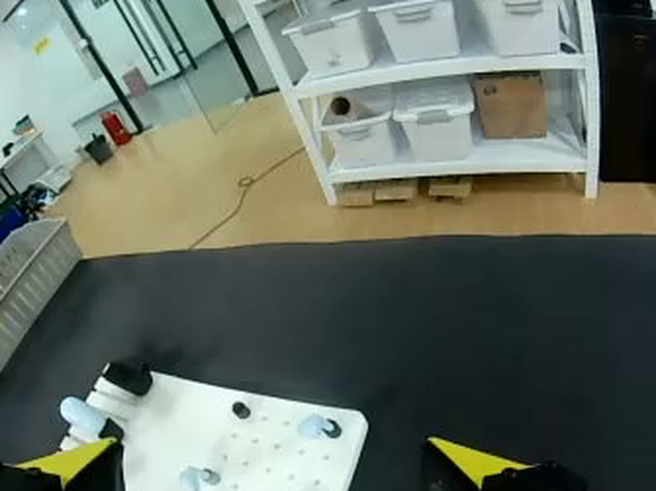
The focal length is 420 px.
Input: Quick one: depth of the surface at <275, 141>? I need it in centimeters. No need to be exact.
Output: 262 cm
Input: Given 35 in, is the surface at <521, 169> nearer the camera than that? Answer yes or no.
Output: no
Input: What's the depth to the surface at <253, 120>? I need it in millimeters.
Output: 3060 mm
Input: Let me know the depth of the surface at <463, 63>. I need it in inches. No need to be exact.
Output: 49 in
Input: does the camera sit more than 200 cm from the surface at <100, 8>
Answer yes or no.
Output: yes
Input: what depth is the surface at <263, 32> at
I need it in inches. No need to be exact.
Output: 54 in
